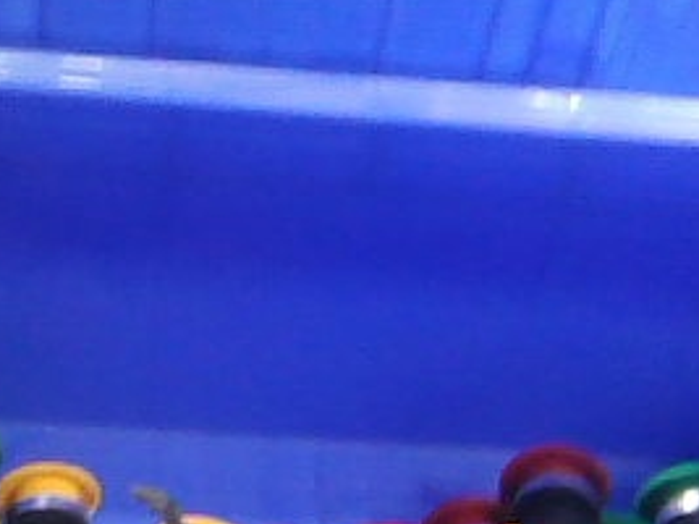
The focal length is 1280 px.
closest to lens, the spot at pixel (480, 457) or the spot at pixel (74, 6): the spot at pixel (480, 457)
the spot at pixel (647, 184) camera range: 45.9 centimetres
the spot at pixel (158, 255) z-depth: 45.3 centimetres
